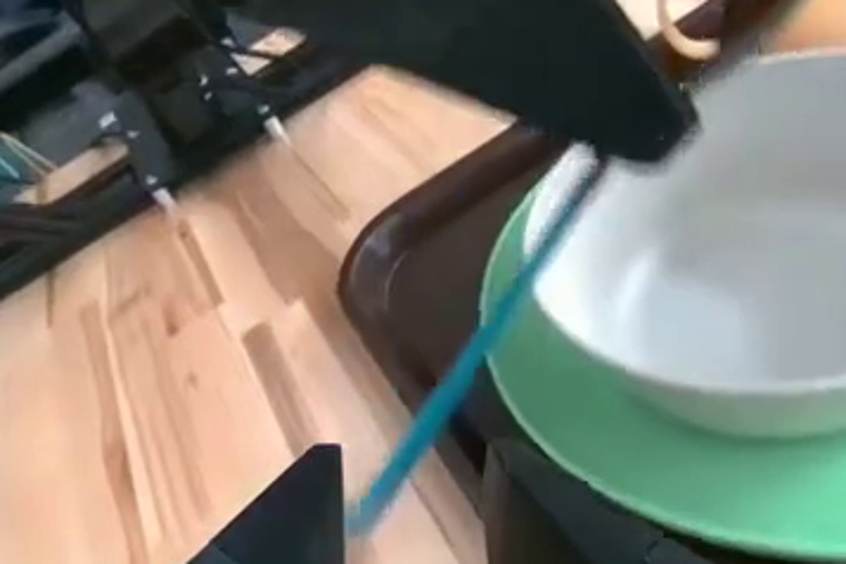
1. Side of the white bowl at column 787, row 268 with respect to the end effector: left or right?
right
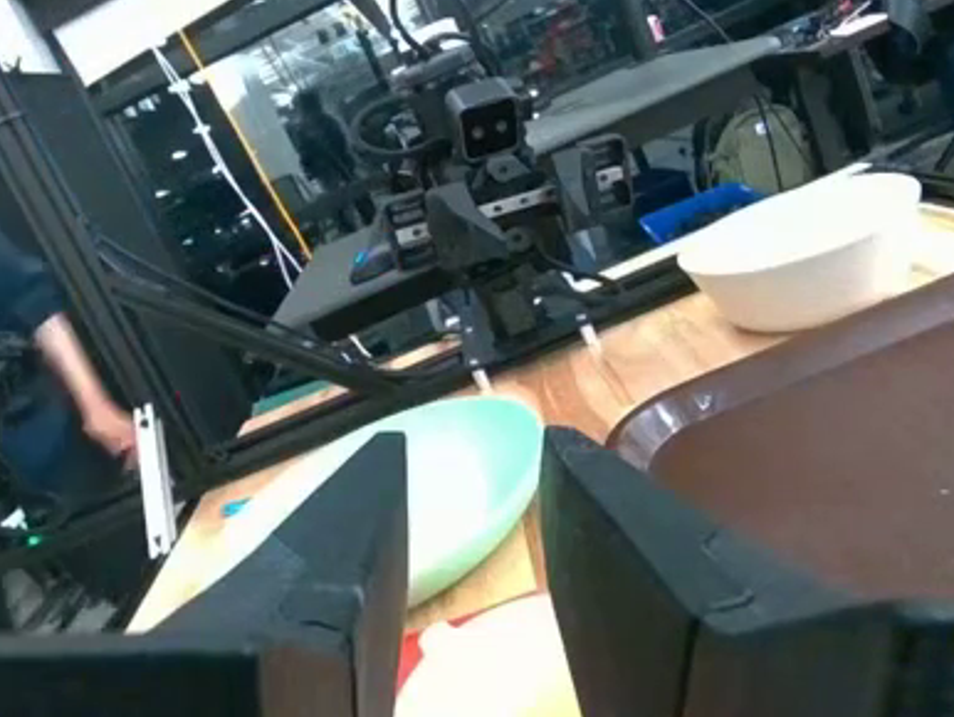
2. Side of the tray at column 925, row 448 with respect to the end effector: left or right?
right
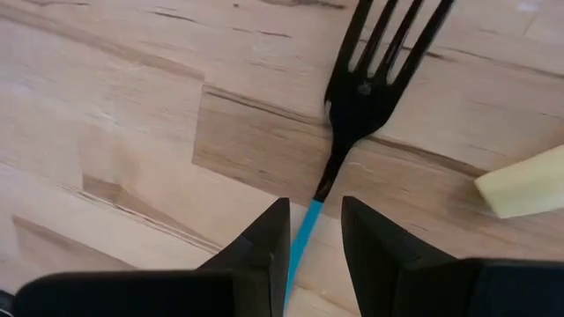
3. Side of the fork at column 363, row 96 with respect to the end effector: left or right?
right
